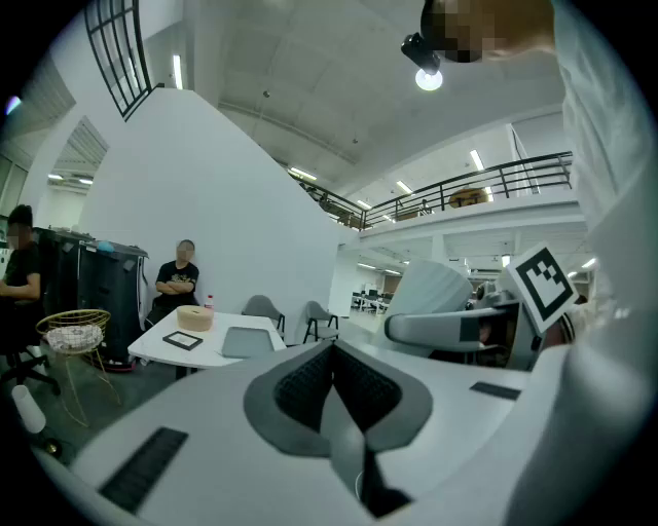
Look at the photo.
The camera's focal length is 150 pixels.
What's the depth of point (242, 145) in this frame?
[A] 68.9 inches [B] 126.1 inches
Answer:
A
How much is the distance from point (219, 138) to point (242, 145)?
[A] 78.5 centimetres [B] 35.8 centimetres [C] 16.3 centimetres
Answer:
B
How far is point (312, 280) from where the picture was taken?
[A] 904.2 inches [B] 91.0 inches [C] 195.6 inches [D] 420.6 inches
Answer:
B
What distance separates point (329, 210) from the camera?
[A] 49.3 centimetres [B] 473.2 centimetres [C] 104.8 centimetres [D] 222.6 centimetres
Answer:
B
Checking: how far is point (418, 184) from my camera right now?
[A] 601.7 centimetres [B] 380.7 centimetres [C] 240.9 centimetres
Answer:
A
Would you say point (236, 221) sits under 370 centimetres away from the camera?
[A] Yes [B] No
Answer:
A
